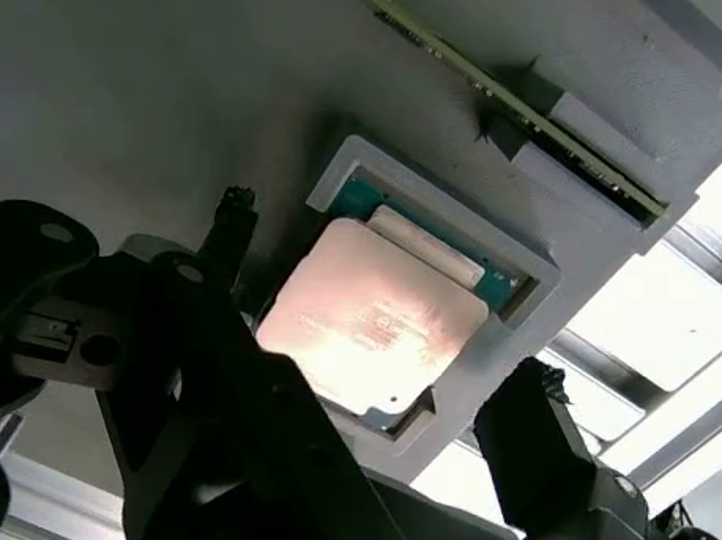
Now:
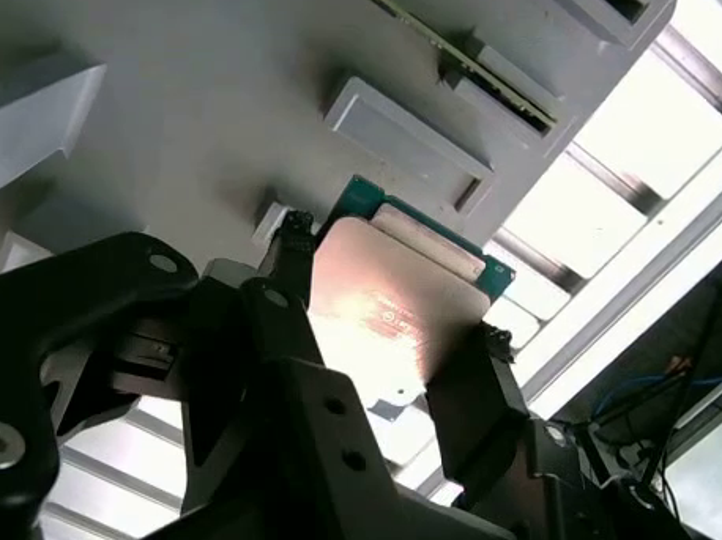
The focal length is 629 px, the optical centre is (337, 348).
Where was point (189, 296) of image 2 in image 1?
on the gripper
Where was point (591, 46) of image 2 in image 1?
[713, 85]
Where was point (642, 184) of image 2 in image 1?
out of view
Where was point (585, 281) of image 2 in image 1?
[666, 394]
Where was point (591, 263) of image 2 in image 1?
[677, 373]
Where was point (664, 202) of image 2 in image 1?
out of view
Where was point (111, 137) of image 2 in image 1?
hidden
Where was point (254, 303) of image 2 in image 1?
on the gripper
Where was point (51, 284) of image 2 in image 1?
on the gripper
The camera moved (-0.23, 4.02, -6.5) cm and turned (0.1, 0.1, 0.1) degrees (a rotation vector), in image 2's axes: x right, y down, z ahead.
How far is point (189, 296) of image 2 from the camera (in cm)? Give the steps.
Match in image 1: it moves with the camera, so can't triangulate
Depth by eye ≈ 10.7 cm
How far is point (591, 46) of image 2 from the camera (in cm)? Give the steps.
Match in image 1: (713, 85)
Lens distortion: small
Without the rotation = (713, 85) rotated by (-0.1, -0.1, -0.1) degrees = (711, 86)
Parallax in x = 711 - 591 = 120 px
Pixels from centre = 711 - 337 = 374 px
Depth = (focal length * move right - pixels from centre * move ahead) / parallax = (629 * (-0.23) - 374 * (-6.5)) / 120 = (-144.67 - (-2431)) / 120 = 2286.33 / 120 = 19.1 cm
